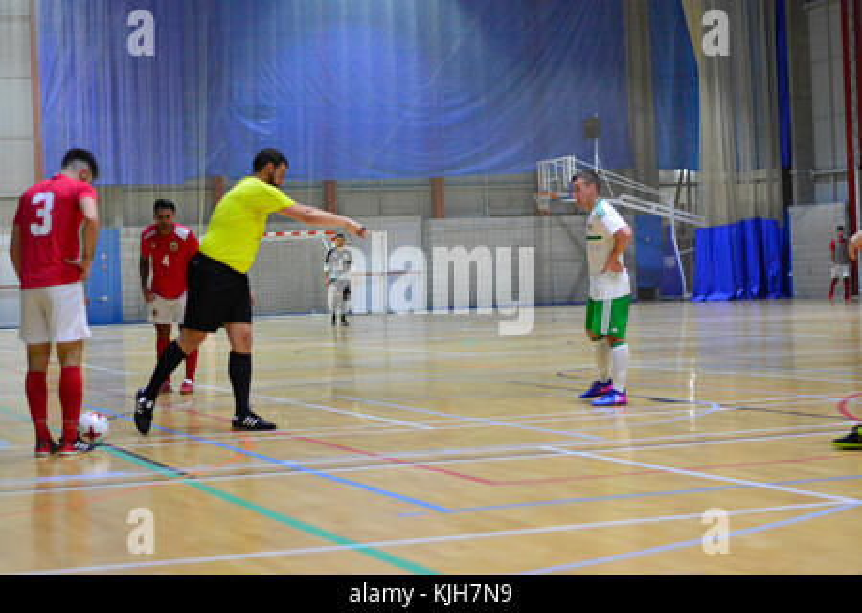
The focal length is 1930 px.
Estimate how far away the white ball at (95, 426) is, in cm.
1241.0
